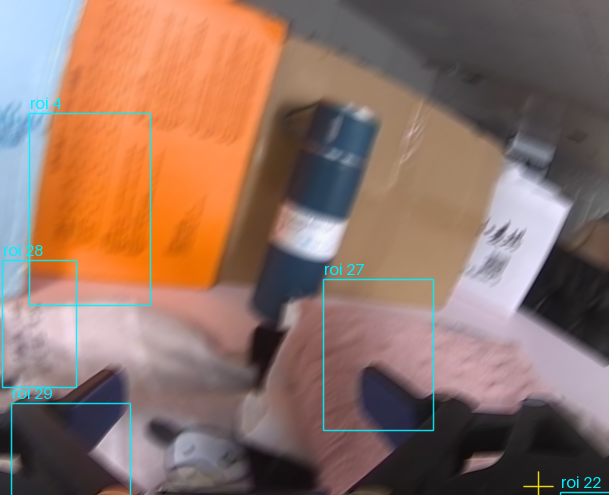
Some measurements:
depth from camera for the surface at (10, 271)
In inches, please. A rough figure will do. The camera is 11 inches from the surface at (10, 271).
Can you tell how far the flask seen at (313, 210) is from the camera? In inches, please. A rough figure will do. About 15 inches.
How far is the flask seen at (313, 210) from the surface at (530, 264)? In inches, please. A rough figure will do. Around 22 inches.
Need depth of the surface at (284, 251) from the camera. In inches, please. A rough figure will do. 16 inches, roughly.
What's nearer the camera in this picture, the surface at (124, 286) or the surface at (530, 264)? The surface at (124, 286) sits closer.
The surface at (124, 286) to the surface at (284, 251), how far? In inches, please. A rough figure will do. My estimate is 6 inches.
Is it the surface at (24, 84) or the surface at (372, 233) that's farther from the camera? The more distant is the surface at (372, 233).
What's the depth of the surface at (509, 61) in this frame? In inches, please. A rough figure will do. Maybe 168 inches.
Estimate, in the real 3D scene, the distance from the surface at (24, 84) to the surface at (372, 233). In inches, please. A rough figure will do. Roughly 17 inches.
